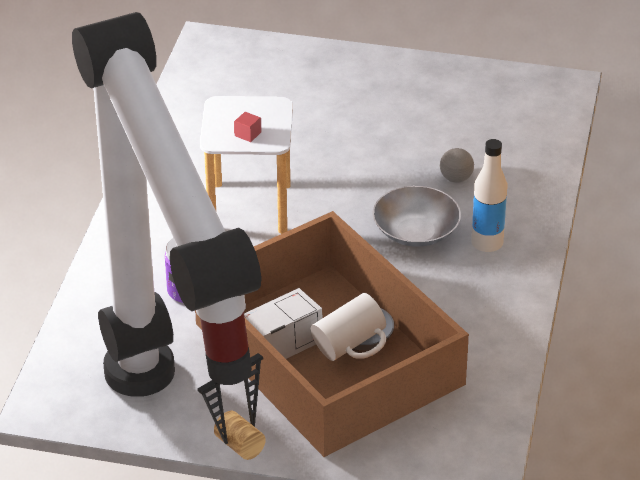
depth margin the cube near column 247, row 126 over the cylinder near column 241, row 435 (meters) = 0.65
the bowl near column 416, row 215 depth estimate (meters) = 3.86
dist the cylinder near column 241, row 435 to the cube near column 247, row 126 (meters) = 0.82
the spot at column 242, row 306 vs the spot at column 57, row 410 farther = spot at column 57, row 410
camera range to the mug near column 350, row 328 (meters) = 3.48
